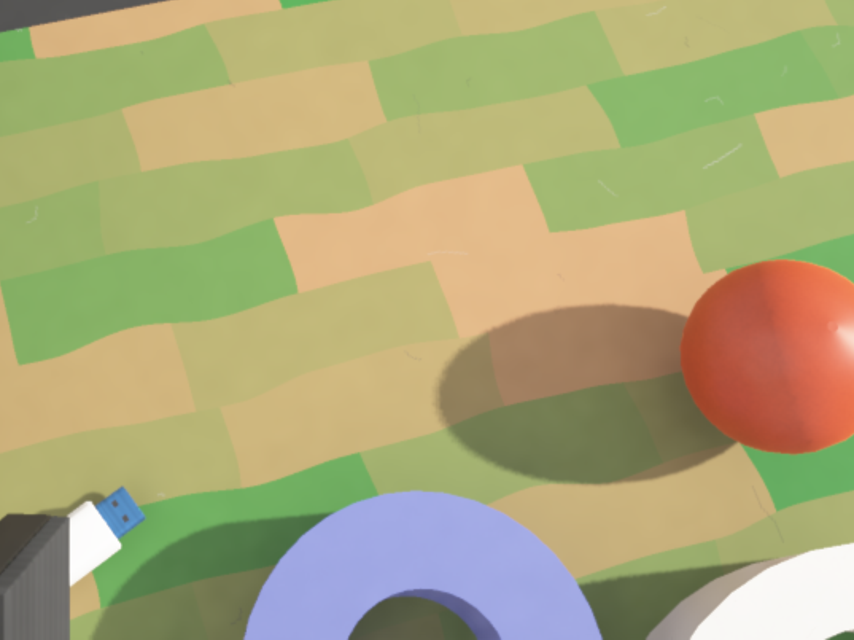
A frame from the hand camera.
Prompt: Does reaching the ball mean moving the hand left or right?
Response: right

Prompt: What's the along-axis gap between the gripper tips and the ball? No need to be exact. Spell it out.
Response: seven centimetres

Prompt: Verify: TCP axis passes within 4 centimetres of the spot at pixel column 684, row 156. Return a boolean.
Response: false

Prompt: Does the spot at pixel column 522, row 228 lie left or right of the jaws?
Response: right

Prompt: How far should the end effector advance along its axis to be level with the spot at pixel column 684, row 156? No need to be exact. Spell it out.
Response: thirteen centimetres

